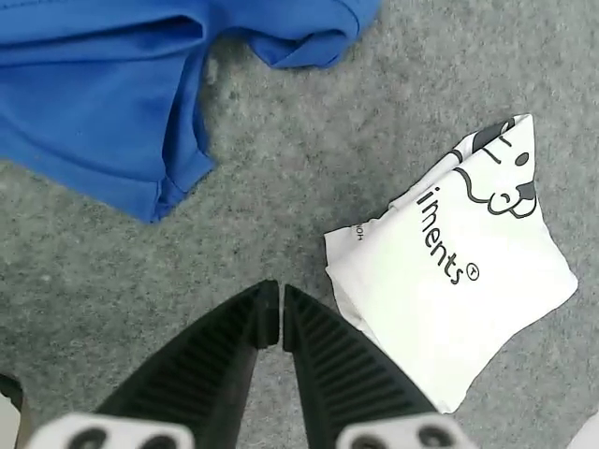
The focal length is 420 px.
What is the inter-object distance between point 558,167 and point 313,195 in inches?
8.56

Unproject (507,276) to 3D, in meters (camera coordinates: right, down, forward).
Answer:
(0.140, 0.036, 0.298)

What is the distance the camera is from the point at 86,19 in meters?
0.17

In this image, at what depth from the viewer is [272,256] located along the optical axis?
238mm

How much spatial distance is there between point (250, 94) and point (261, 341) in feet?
0.45

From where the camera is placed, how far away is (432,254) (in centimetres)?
26.6

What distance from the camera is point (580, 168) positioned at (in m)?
0.35

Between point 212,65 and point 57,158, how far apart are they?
8.1 cm

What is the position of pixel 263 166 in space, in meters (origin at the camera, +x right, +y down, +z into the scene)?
(-0.024, -0.031, 0.225)

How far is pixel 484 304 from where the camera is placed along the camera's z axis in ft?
0.95

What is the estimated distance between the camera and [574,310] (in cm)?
38.3

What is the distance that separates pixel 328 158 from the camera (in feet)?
0.79

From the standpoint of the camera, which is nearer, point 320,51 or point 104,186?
point 104,186

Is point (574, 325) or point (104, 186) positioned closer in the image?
point (104, 186)

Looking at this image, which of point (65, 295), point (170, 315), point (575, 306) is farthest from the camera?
point (575, 306)

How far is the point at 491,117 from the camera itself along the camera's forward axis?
292 millimetres

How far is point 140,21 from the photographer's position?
7.06 inches

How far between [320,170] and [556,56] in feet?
0.68

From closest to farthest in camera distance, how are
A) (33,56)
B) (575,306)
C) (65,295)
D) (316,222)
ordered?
(33,56) < (65,295) < (316,222) < (575,306)

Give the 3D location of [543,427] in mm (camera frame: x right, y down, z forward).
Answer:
(221, 191, 398)

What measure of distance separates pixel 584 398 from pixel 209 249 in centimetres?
41.3

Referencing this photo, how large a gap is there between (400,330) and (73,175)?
0.634ft

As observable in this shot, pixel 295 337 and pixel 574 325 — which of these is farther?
pixel 574 325
